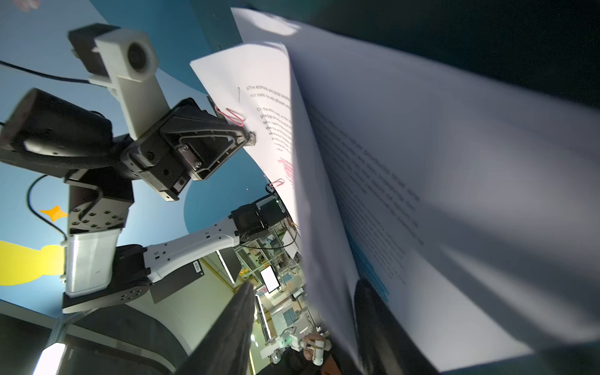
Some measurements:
how far in front of the tool tip is the red paperclip at pixel (230, 118), along the approach -> roughly 0.15 metres
Is the red paperclip at pixel (230, 118) left or right of the gripper, and by how much? -> 0.07 metres to the left
In the gripper frame, how far must I translate up or down so I'm aligned with the red paperclip at pixel (230, 118)? -> 0.04 metres up
